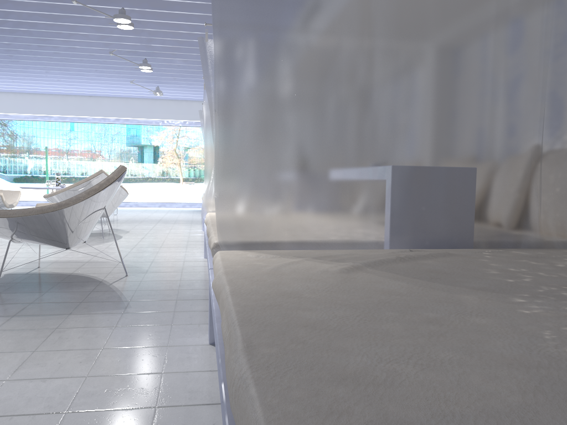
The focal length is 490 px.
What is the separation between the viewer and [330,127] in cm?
208

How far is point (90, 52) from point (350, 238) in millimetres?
6311

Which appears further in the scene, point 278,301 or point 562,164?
point 562,164

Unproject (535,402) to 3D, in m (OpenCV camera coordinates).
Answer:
(0.30, 0.23, 0.59)

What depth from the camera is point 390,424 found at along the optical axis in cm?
55

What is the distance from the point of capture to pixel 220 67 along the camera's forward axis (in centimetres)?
198

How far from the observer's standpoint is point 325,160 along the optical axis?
2.07 m

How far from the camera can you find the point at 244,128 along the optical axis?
2040mm

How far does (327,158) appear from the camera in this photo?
2075 mm

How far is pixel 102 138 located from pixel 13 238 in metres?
10.2

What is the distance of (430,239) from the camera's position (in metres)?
2.20

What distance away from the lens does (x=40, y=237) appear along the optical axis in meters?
3.02

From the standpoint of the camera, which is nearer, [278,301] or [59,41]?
[278,301]

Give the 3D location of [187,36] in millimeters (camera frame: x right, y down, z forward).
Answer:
(-1224, -2260, 6292)

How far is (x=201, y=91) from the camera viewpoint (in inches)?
398

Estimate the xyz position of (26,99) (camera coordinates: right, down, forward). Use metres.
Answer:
(-5.53, -2.42, 10.56)

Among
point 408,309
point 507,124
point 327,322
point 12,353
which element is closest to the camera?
point 327,322

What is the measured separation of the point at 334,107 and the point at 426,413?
166cm

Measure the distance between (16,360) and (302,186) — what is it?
1265mm

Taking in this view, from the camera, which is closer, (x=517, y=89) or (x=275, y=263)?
(x=275, y=263)

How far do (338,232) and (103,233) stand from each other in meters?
3.93

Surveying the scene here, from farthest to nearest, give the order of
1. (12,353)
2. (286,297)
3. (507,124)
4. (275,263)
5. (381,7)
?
(507,124), (381,7), (12,353), (275,263), (286,297)

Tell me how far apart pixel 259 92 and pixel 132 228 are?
499 cm
